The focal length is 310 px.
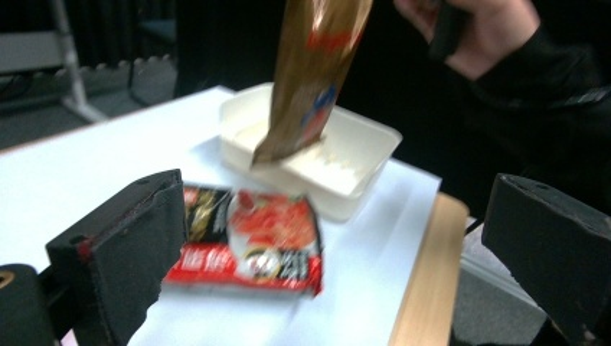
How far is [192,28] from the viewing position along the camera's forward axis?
4.542 feet

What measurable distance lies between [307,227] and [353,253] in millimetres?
73

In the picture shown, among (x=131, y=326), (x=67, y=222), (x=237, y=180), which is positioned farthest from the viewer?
(x=237, y=180)

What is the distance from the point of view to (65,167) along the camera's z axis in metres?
0.393

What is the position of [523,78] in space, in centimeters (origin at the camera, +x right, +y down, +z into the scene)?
(20.0, -8.7, 28.5)

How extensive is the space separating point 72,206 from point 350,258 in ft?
1.044

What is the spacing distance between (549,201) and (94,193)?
1.397 feet

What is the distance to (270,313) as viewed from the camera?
289 mm

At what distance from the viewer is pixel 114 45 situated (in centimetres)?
215.1

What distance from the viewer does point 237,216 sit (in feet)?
1.134

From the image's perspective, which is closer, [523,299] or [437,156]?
[437,156]

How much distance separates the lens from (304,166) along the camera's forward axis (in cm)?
49.4

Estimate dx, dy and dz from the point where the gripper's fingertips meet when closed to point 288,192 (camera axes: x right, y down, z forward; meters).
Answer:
(-0.032, 0.018, 0.309)

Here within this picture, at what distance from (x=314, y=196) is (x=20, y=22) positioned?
6.590ft

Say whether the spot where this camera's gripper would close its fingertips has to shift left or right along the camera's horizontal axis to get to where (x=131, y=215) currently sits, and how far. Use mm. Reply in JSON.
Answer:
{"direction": "left", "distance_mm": 45}

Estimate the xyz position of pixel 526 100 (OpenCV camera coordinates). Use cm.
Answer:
(20.9, -6.9, 29.4)

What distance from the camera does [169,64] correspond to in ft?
7.954

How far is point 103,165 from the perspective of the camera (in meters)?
0.411

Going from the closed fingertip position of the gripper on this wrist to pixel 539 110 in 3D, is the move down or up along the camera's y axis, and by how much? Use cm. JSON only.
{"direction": "up", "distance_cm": 6.7}

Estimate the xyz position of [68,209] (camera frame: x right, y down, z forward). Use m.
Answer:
(-0.260, 0.040, 0.340)

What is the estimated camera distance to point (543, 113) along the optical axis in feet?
0.953

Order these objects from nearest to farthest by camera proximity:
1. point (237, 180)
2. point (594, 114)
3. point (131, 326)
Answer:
point (131, 326), point (594, 114), point (237, 180)

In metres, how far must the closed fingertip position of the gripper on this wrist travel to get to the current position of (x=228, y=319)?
0.219

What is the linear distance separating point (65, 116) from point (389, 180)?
5.865 ft

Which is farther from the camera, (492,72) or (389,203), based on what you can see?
(389,203)

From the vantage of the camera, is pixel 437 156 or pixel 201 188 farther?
pixel 437 156

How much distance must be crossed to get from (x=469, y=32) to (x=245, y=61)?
46.62 inches
